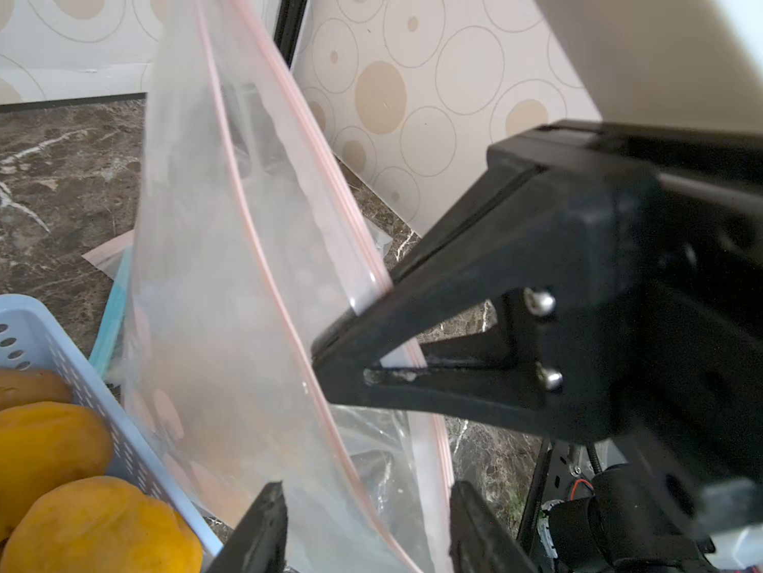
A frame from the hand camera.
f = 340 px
How far to the side of the end effector does the light blue perforated basket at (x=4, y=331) lie, in centimetres? Tell me briefly. Answer: Close to 23.1 cm left.
Distance of the light blue perforated basket from the lens, in centimetres? Tell me briefly. Answer: 21.9 cm.
